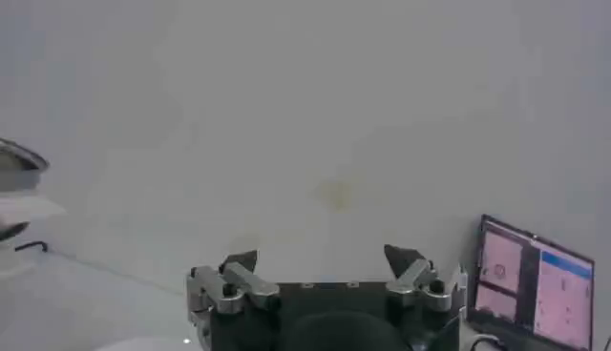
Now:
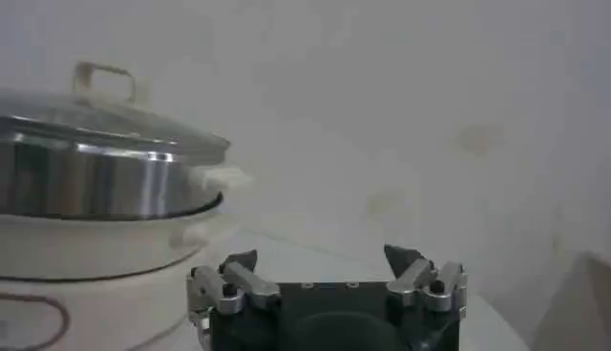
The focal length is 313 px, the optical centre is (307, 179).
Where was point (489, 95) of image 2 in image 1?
[350, 157]
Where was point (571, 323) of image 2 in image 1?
out of view
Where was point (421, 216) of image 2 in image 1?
[280, 261]
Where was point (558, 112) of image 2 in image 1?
[402, 180]
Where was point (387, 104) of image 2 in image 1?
[259, 149]
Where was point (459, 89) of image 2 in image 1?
[325, 146]
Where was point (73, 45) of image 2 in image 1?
out of view
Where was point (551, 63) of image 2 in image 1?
[399, 138]
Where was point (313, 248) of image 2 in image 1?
[164, 287]
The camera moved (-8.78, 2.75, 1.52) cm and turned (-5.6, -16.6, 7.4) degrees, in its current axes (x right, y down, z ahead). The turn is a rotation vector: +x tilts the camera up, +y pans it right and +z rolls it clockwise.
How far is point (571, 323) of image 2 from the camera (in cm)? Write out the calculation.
Same point in image 1: out of view, so can't triangulate
Depth by eye: about 67.4 cm
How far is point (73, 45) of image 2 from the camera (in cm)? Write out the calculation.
Same point in image 1: out of view, so can't triangulate
Depth by eye: about 73.7 cm
